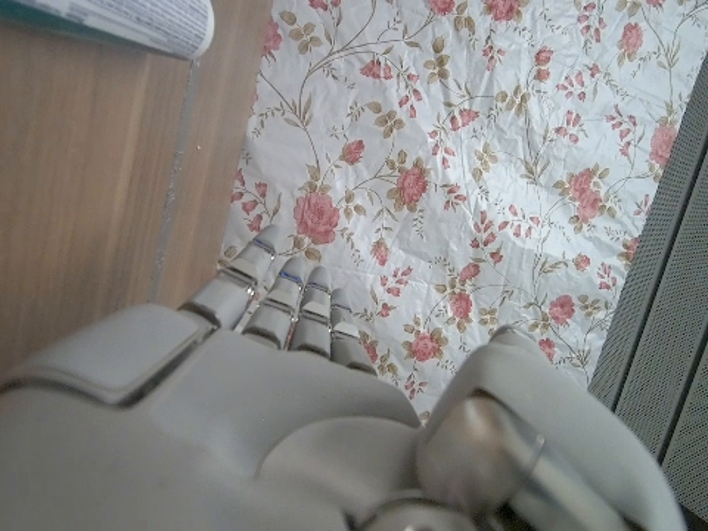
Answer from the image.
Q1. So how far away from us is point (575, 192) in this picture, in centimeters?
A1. 66.9 cm

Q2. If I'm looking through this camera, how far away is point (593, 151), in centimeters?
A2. 66.3 cm

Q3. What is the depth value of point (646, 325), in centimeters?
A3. 128.5 cm

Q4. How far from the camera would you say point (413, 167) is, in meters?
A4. 0.591 m

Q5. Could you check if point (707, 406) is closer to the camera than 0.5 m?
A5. No

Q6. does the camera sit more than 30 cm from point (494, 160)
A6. Yes

